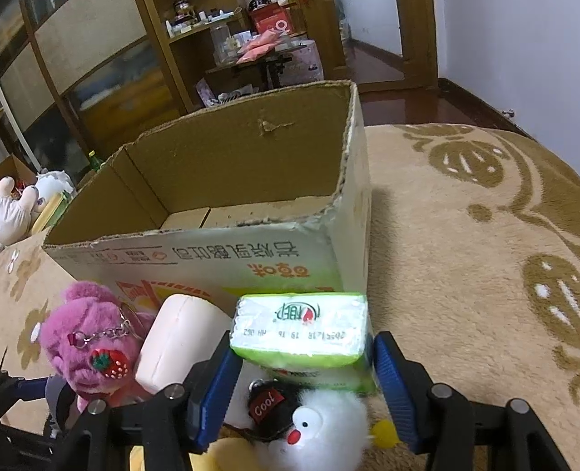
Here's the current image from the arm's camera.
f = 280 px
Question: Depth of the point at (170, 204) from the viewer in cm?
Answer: 31

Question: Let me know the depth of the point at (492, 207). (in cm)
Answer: 21

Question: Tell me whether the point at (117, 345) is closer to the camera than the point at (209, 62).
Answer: yes

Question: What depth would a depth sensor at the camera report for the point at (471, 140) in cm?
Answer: 29

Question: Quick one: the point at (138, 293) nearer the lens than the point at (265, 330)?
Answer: no

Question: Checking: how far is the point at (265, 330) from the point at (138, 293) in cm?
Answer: 12

